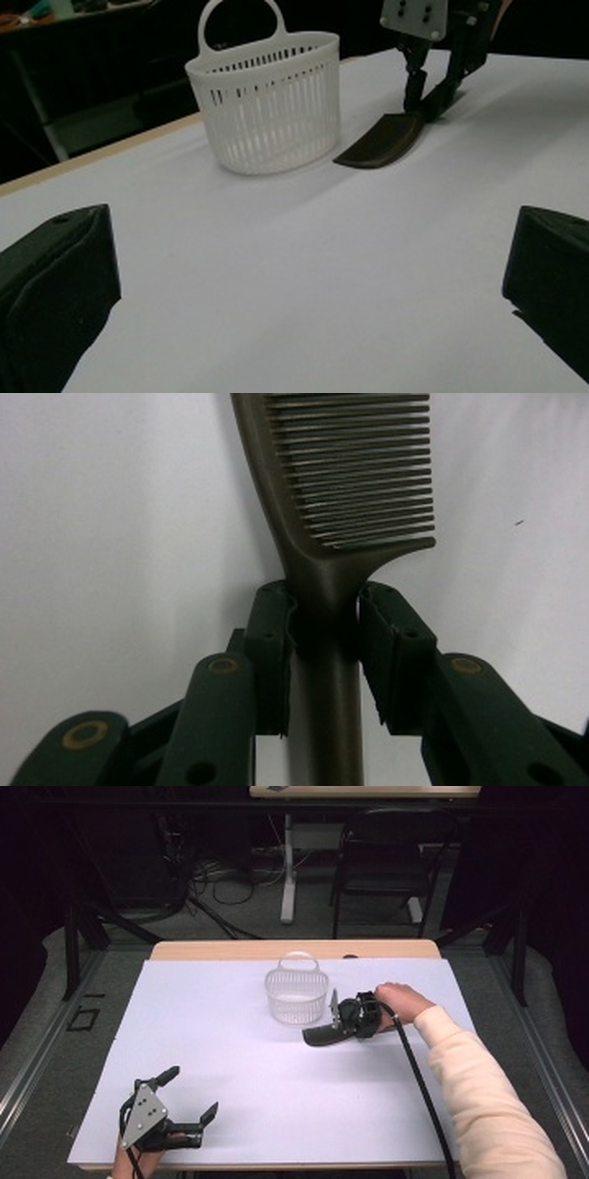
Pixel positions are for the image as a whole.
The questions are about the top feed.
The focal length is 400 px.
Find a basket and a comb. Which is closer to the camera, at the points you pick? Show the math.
Basket: at (269, 100), depth: about 31.4 cm
Comb: at (380, 144), depth: about 36.5 cm
Depths: 31.4 < 36.5
Closer to the camera: basket
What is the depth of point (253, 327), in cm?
21.4
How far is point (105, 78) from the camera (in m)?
1.56
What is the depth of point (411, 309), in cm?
21.0
